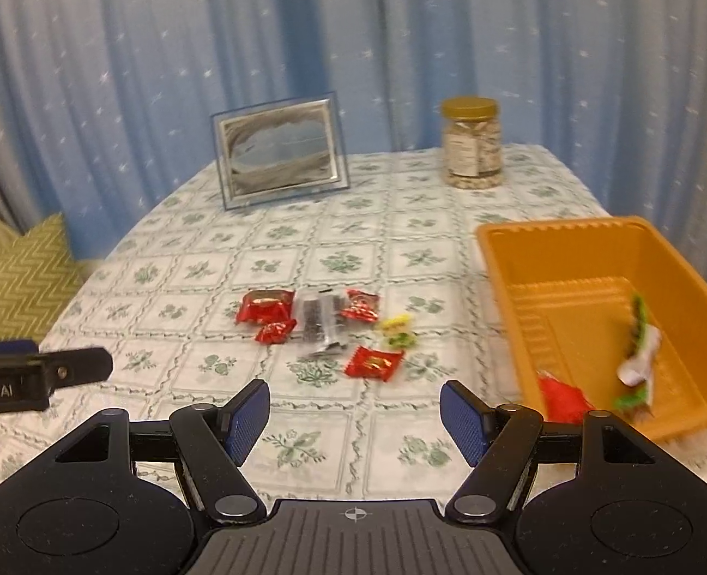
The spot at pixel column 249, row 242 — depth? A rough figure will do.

Estimated at 23 in.

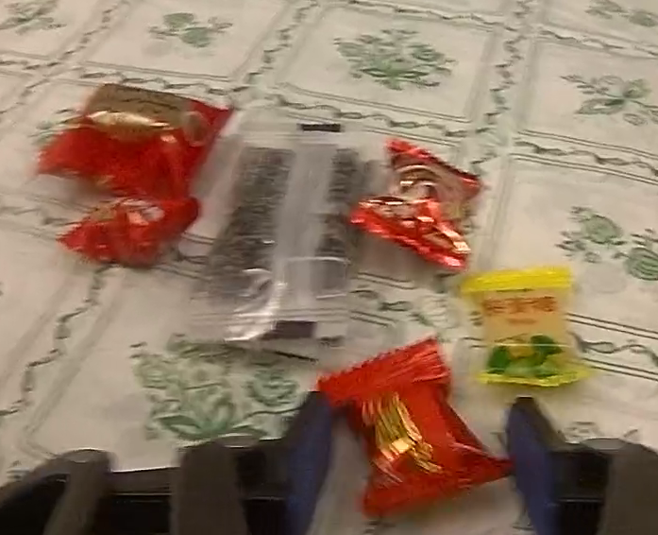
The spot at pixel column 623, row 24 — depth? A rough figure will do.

Estimated at 13 in.

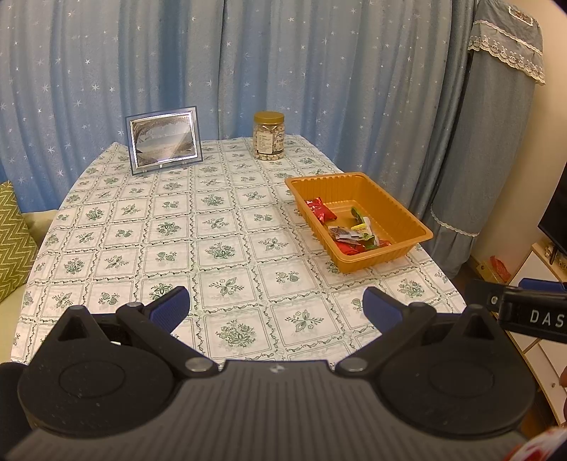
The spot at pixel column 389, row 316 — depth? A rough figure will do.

Estimated at 4 in.

